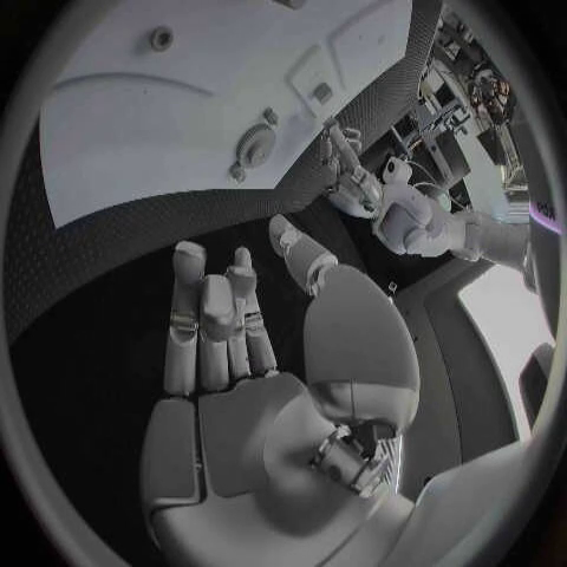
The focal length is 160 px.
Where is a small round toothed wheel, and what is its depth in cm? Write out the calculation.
Location: (254, 148)
Endpoints: (239, 163), (272, 130)
Size in the image = √((272 − 239)² + (163 − 130)²) = 47 px
Actual size ≈ 5.6 cm
Distance = focal length × actual size / size in the image = 160 × 5.6 / 47 = 19.1 cm
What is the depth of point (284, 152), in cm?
26.2
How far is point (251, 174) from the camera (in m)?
0.26
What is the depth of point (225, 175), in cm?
20.9
